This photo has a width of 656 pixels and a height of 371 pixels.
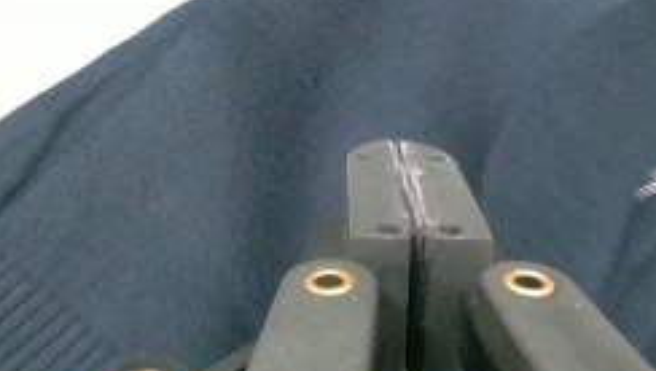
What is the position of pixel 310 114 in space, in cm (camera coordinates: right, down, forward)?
(-0.6, -2.6, 21.5)

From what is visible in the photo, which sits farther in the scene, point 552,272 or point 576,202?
point 576,202

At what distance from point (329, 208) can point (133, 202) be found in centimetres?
6.1

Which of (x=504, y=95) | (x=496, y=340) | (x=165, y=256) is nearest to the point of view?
(x=496, y=340)

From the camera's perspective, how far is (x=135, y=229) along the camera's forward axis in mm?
178

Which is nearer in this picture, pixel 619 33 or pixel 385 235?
pixel 385 235

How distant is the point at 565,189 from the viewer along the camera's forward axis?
177 millimetres

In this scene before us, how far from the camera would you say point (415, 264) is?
0.087 metres

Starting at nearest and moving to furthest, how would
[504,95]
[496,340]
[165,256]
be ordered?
[496,340] < [165,256] < [504,95]

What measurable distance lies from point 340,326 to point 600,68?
0.177 m

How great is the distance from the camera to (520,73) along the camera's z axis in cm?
21.4

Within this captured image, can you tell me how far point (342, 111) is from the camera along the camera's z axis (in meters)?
0.216

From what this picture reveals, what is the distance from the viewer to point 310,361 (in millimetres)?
60

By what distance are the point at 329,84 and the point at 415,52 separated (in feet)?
0.126

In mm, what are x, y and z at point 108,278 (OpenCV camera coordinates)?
(-62, 26, 169)

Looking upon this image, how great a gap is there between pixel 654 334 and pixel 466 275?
9.6 cm

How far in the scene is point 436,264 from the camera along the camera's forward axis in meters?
0.083

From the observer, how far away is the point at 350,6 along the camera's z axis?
244 millimetres

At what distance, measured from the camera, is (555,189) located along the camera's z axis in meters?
0.178

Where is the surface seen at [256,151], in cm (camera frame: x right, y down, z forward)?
(-2.4, -1.1, 19.8)

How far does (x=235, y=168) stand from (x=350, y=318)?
0.429ft

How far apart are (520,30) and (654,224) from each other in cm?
9.6

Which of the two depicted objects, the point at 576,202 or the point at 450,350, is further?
the point at 576,202
